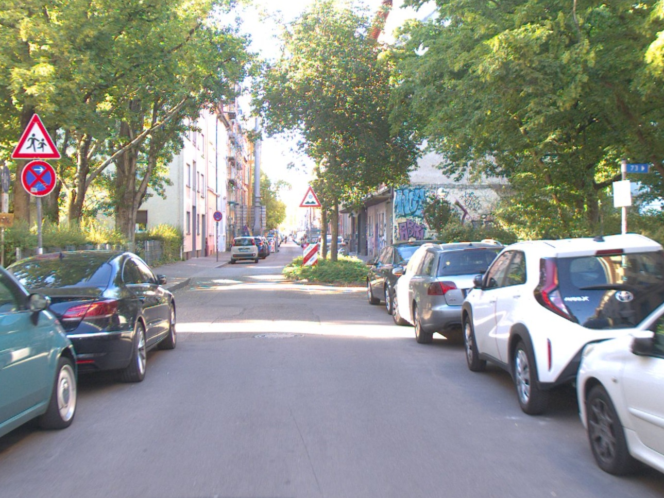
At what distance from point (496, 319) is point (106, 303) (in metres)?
4.04

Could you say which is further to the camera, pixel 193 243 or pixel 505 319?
pixel 193 243

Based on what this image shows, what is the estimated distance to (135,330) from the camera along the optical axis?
28.4 ft

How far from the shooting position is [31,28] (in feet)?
55.6

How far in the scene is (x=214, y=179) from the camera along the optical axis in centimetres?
6769

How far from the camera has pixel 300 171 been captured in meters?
33.9

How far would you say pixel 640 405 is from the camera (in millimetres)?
5309

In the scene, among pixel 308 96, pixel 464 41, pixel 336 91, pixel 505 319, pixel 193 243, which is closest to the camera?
pixel 505 319

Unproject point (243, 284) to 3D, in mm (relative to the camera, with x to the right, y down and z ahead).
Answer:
(-2921, 1118, 27419)

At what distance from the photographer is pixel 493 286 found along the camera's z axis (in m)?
9.37

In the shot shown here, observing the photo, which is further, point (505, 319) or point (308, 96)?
point (308, 96)

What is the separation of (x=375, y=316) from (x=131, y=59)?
33.0 feet

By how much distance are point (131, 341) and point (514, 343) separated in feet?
12.6

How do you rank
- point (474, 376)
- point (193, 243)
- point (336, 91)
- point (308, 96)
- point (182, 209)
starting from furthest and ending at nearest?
point (193, 243), point (182, 209), point (308, 96), point (336, 91), point (474, 376)

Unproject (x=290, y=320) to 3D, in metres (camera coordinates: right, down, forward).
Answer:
(-0.79, 1.29, 15.77)

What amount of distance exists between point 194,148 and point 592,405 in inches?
1900

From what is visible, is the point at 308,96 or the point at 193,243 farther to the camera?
the point at 193,243

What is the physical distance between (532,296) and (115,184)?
109 feet

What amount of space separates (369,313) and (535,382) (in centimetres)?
1038

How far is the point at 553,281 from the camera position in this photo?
7.45m

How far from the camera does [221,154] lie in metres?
74.4

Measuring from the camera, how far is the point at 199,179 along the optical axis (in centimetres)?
5696

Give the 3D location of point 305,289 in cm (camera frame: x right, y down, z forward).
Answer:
(-78, 114, 2451)
